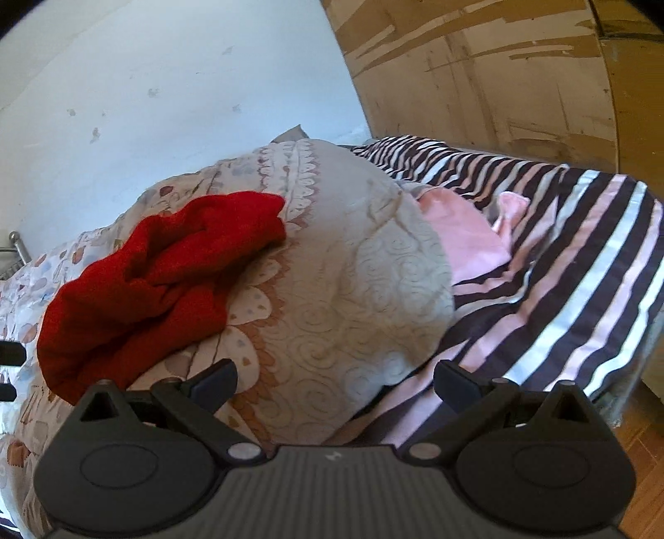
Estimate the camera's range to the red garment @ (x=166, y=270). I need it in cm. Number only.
19.1
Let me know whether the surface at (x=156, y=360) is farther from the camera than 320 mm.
No
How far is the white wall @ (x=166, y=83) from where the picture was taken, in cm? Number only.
115.6
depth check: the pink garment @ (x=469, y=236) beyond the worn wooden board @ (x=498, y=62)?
No
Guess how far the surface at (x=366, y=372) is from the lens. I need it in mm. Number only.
162
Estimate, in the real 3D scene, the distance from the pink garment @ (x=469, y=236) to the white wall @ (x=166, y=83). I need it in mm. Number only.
1683
